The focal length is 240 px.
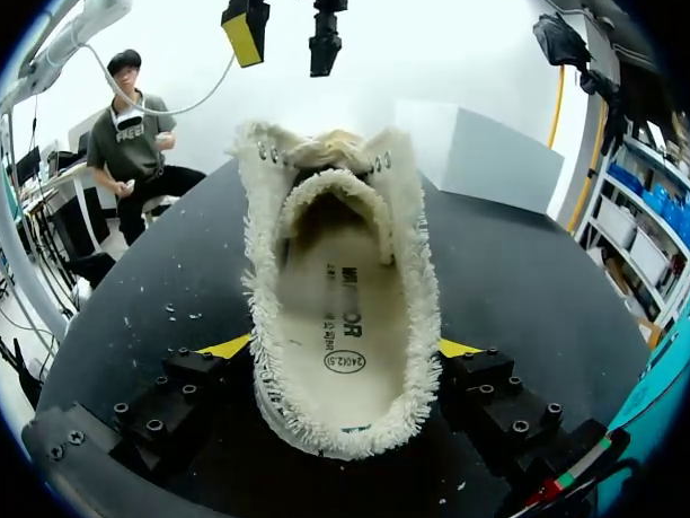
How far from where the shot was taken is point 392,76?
103.5 cm

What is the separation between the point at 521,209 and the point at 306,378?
1.553 feet

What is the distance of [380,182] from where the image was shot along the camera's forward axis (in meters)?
0.127

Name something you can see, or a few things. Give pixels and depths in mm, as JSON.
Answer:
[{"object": "tongue", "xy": [334, 182], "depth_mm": 108}, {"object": "insole", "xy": [339, 325], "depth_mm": 111}]

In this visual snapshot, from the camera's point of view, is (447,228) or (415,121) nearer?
(447,228)

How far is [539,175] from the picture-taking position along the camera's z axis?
327 mm

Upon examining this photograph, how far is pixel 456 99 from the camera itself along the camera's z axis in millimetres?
1067

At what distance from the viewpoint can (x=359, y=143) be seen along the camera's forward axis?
155 mm

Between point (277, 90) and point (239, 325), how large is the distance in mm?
1456

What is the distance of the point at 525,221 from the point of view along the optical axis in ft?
1.031

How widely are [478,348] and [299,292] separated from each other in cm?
11.5

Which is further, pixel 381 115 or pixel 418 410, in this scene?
pixel 381 115

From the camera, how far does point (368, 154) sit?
144 mm

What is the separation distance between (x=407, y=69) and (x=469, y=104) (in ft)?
1.402

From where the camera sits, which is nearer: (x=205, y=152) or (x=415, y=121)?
(x=415, y=121)

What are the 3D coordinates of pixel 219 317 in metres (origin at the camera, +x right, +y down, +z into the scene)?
(-0.075, 0.035, 0.126)

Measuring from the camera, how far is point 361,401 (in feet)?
0.258

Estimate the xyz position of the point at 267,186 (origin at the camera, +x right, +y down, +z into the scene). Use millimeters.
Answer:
(-37, -34, 106)
